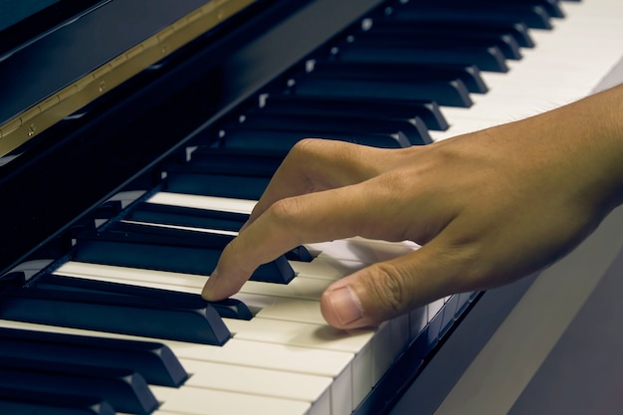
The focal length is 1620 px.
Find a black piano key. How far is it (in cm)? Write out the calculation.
Pixel: (168, 251)
Endpoints: (79, 239), (292, 269)
Apparent span = sqrt((292 - 79)^2 + (269 - 239)^2) = 215 px
Actual span ≈ 7.9 cm
Distance from the camera = focal length * actual span / apparent span = 1620 * 7.9 / 215 = 59.5 cm
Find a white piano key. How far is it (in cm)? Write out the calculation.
Pixel: (256, 381)
Endpoints: (184, 367), (327, 389)
Apparent span = sqrt((327 - 184)^2 + (389 - 367)^2) = 145 px
Actual span ≈ 4.6 cm
Distance from the camera = focal length * actual span / apparent span = 1620 * 4.6 / 145 = 51.4 cm
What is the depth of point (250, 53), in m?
0.72
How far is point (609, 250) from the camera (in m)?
0.74
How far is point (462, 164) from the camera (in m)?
0.58
